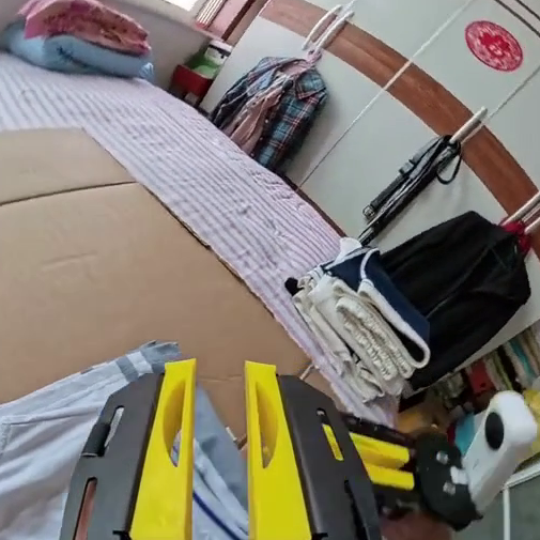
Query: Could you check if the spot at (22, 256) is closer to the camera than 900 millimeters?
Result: yep
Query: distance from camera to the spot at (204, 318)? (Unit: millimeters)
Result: 503 millimeters
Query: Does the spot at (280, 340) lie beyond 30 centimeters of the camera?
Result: yep
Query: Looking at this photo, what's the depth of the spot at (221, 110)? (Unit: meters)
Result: 2.116 meters
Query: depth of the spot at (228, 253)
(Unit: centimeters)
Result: 74.5 centimeters
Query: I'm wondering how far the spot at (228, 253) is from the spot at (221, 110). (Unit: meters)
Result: 1.797 meters
